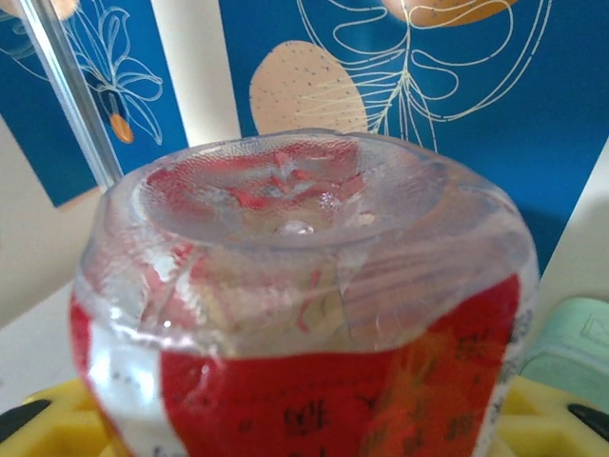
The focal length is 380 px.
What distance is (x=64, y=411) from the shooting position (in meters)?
0.061

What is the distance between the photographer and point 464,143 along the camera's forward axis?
371 mm

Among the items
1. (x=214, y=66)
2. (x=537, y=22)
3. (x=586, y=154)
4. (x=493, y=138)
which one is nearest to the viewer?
(x=537, y=22)

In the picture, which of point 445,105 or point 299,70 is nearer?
point 445,105

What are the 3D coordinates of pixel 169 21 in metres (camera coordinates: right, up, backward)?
(-0.179, 0.279, -0.499)

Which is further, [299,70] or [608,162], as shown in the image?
[299,70]

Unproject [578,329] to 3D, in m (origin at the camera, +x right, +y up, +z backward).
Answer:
(0.262, -0.097, -0.353)

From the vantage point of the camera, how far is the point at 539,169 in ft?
1.134

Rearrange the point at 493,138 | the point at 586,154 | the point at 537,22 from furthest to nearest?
the point at 493,138, the point at 586,154, the point at 537,22

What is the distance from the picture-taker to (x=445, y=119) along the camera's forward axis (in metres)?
0.368

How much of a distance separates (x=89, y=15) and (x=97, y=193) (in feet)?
1.213

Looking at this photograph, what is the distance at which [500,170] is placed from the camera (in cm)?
36.7

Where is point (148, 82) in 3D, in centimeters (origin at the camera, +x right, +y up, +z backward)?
(-24.6, 23.4, -59.4)

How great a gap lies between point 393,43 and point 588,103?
0.173 metres

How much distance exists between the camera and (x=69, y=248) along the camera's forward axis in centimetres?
80.4

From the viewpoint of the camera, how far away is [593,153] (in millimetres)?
315

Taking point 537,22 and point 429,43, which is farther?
point 429,43

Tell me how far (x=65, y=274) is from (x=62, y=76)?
1.349 ft

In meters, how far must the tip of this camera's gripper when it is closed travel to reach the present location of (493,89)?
0.330

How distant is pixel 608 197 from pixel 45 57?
0.828 meters

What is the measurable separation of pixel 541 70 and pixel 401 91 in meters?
0.122

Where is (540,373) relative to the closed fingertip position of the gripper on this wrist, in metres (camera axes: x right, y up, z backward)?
(0.226, -0.105, -0.259)

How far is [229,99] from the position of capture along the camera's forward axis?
517 mm

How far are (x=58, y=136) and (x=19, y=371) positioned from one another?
0.426 metres

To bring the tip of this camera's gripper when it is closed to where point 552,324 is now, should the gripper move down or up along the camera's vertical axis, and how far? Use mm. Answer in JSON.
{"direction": "down", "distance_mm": 64}

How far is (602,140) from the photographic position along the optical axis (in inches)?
12.06

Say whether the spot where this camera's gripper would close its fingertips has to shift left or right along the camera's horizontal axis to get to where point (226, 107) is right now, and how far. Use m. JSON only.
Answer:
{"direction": "left", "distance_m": 0.108}
